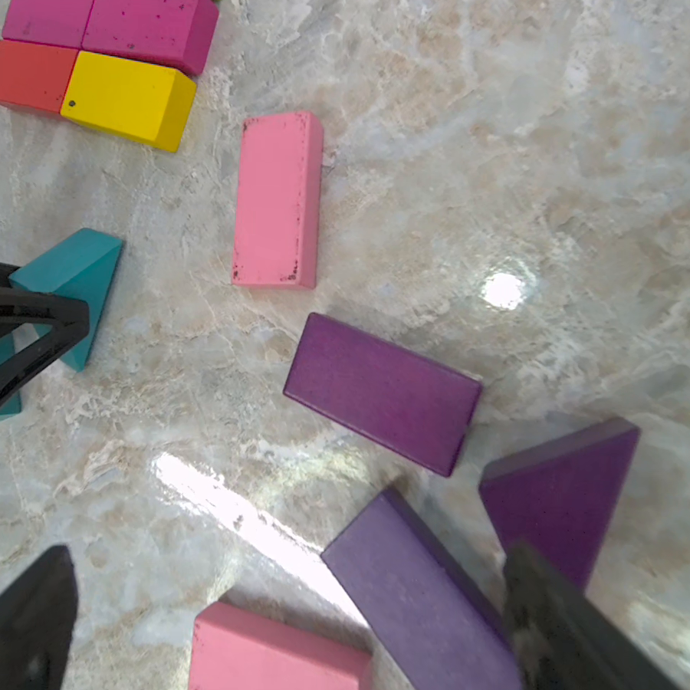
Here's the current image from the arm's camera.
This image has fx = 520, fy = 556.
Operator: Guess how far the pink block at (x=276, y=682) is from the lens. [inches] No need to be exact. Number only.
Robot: 7
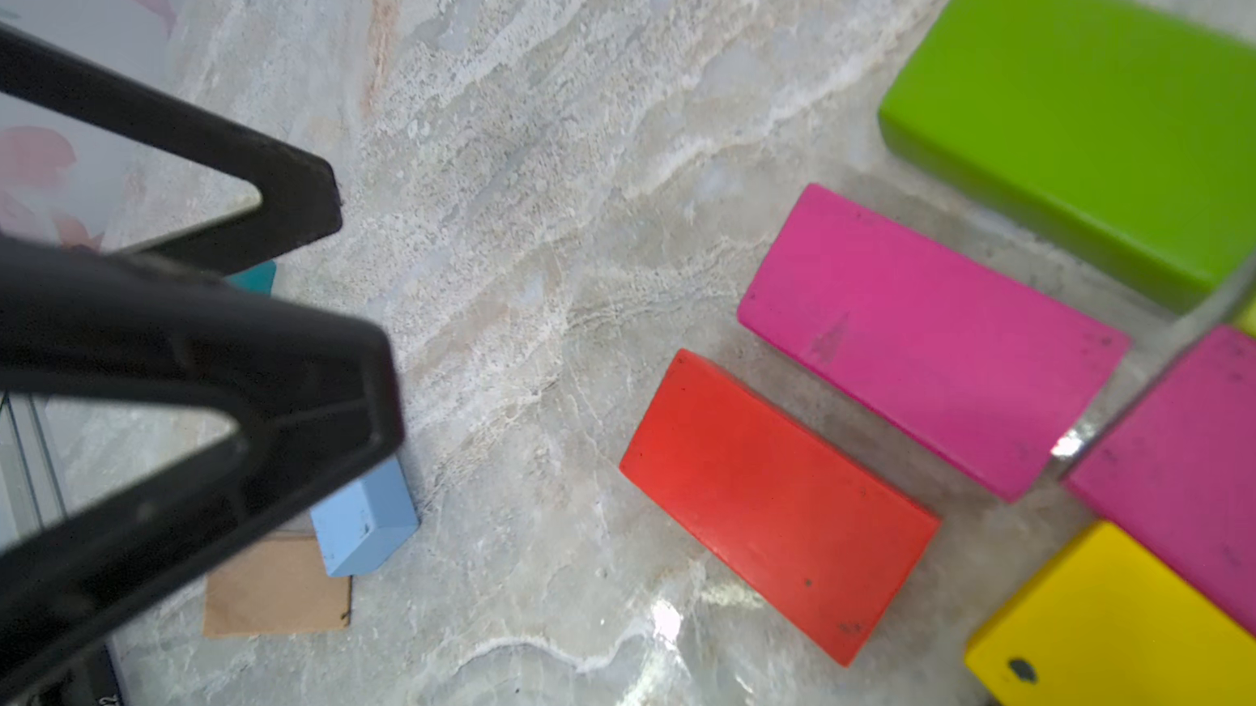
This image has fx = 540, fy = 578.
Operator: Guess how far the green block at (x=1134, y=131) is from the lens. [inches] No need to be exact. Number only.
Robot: 3
